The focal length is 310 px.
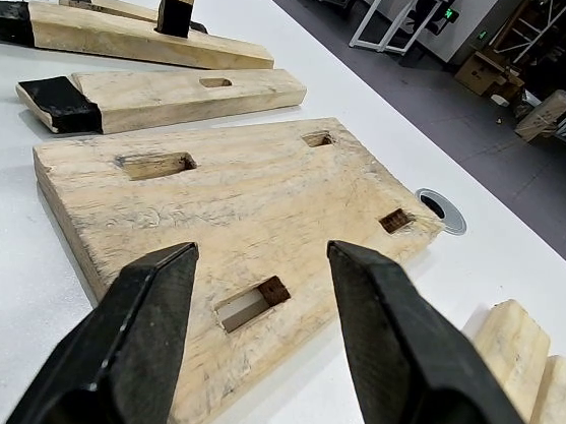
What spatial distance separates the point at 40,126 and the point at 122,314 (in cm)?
18.1

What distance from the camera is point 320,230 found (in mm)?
185

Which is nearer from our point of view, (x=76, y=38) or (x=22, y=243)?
(x=22, y=243)

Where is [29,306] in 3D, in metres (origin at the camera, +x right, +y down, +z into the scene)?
(-0.103, 0.039, 0.119)

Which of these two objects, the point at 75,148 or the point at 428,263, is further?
the point at 428,263

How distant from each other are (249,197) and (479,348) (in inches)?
6.85

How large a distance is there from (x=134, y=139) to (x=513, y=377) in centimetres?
25.7

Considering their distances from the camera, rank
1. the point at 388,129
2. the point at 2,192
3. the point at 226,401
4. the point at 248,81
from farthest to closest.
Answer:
the point at 388,129, the point at 248,81, the point at 2,192, the point at 226,401

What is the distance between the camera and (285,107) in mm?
330

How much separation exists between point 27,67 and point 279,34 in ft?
1.16

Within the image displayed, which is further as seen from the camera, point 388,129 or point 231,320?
point 388,129

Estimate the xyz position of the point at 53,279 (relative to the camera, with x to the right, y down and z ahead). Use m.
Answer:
(-0.101, 0.029, 0.129)

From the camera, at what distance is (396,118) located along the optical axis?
0.45 meters

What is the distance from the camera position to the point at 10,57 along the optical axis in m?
0.21

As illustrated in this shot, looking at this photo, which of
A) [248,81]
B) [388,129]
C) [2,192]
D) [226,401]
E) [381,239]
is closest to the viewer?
[226,401]

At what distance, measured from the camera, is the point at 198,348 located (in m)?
0.11

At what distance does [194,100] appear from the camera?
0.23 m

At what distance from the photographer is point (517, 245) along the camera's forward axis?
13.79 inches

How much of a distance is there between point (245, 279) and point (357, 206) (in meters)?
0.11

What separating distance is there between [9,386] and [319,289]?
129 mm

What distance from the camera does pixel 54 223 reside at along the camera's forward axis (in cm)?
14.6

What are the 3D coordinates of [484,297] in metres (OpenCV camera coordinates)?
(0.166, 0.071, 0.261)

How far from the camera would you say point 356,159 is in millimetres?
268
